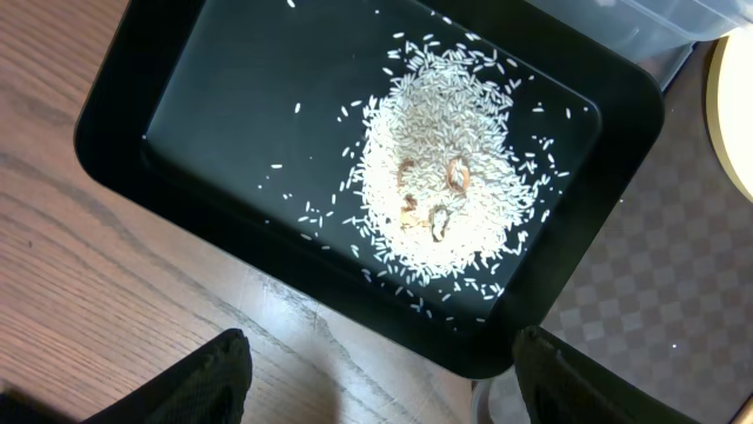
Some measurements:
[request] With depth held fixed, what translation aligns the gripper with the shallow black tray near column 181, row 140?
[reply] left: 125 mm, then up: 7 mm
[request] the depth at the shallow black tray?
[reply] 241 mm
